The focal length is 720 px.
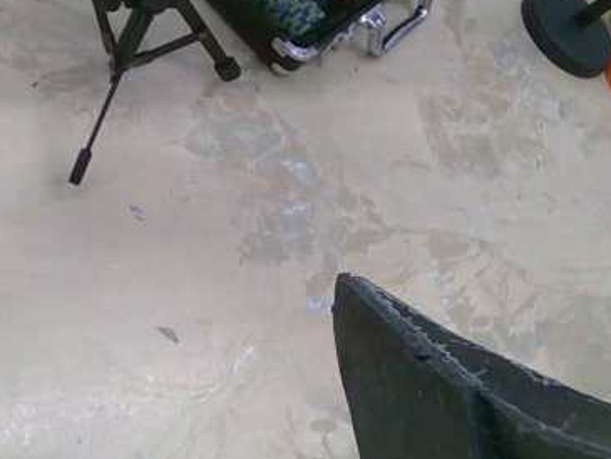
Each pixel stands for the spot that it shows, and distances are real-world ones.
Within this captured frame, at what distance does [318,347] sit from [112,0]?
25.8cm

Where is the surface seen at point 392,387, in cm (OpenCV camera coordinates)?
(1.3, 2.4, 11.7)

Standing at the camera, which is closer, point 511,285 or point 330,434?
point 330,434

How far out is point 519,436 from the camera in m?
0.08

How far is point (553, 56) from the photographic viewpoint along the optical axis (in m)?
0.76

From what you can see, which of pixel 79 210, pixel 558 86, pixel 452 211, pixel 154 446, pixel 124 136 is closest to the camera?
pixel 154 446

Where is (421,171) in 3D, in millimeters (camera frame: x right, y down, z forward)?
(89, -47, 600)

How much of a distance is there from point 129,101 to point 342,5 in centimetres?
20.5

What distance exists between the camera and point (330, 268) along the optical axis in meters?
0.52

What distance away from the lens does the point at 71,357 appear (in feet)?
1.29

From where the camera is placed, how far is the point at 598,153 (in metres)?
0.74

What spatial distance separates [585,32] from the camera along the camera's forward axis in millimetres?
785

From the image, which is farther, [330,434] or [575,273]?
[575,273]

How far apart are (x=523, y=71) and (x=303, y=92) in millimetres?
268

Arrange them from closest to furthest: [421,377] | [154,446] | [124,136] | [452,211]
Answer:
1. [421,377]
2. [154,446]
3. [124,136]
4. [452,211]

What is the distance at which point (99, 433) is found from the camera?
388 mm

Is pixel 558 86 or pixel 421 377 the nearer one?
pixel 421 377

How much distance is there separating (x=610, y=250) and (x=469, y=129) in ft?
0.53

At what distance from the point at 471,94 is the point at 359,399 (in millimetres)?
576

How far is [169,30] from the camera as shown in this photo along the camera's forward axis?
1.698 ft

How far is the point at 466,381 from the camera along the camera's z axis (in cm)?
9.5

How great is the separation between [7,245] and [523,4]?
598 millimetres

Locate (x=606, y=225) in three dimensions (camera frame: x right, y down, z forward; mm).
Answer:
(262, -6, 699)
